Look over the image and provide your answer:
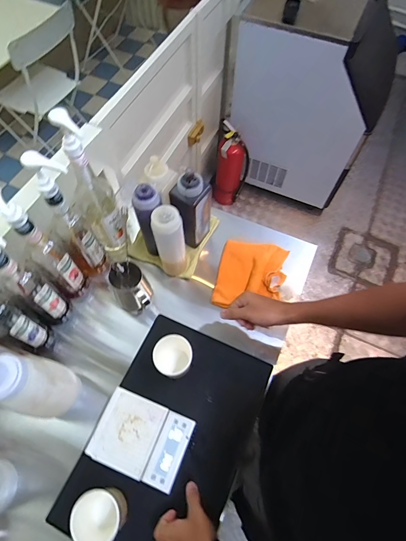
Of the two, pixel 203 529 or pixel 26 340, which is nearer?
pixel 203 529

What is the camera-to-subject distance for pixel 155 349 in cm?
64.5

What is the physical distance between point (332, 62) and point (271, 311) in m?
1.061

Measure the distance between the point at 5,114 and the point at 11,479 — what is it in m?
1.941

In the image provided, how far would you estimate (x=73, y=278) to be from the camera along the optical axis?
0.728m

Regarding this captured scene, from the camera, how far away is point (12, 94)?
5.610 feet

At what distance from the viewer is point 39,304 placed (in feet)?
2.153

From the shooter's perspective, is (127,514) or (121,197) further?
(121,197)

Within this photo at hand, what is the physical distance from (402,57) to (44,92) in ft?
7.338

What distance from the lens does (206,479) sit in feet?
2.078

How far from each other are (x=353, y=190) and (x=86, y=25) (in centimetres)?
207.6

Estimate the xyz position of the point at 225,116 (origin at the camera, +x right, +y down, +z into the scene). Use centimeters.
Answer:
(11.0, -76.2, 155.3)

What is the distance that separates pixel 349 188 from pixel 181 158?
1.064 meters

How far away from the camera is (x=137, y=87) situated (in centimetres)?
113.5

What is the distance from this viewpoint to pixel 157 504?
580 millimetres

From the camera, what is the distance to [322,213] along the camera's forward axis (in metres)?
1.848

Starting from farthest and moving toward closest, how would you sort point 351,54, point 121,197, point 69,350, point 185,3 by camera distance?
point 185,3 > point 351,54 > point 121,197 > point 69,350

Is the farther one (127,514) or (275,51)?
(275,51)

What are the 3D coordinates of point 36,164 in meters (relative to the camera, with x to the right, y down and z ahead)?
(-0.273, -0.174, 0.515)

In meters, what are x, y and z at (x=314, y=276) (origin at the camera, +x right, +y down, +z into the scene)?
(0.600, 0.034, 1.686)

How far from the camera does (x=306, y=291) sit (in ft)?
5.462

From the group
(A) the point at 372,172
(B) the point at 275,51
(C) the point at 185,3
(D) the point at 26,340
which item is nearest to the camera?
(D) the point at 26,340

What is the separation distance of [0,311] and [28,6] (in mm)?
1808
